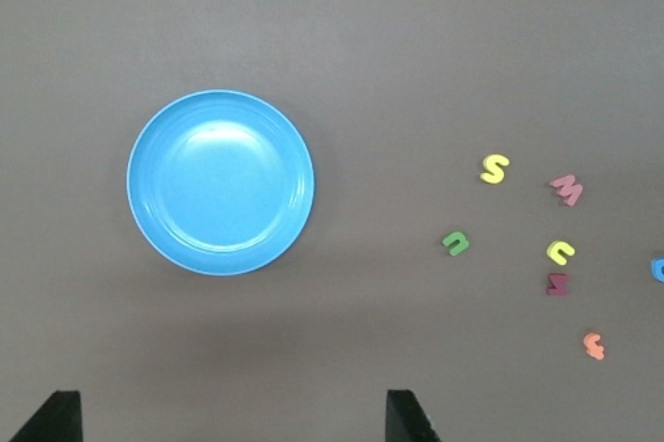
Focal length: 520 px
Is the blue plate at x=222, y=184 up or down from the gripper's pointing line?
up
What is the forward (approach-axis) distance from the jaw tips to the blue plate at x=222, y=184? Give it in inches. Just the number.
15.9
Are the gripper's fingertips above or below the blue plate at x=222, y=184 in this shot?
below
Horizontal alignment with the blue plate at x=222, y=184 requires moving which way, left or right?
left
